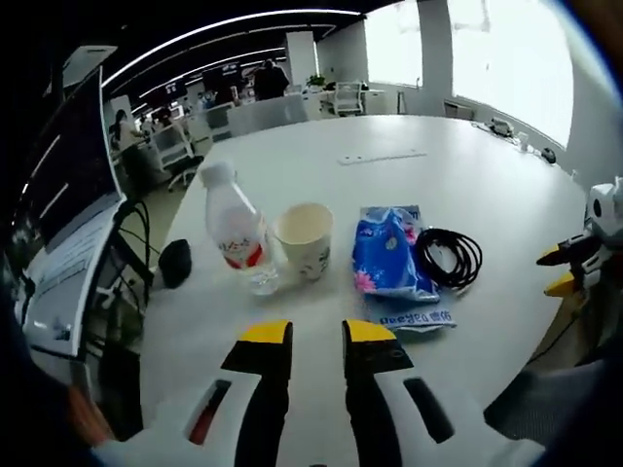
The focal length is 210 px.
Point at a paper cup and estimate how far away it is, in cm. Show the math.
Pixel: (304, 228)
Opposite edges: (303, 204), (303, 276)
Apparent size = 276 - 204 = 72 px
Real size ≈ 8.9 cm
Depth = focal length · real size / apparent size = 210 · 8.9 / 72 = 26.0 cm
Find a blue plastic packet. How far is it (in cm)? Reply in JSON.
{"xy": [387, 231], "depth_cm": 27.0}
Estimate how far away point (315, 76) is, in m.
2.923
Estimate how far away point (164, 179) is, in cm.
256.1
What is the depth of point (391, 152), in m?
0.566
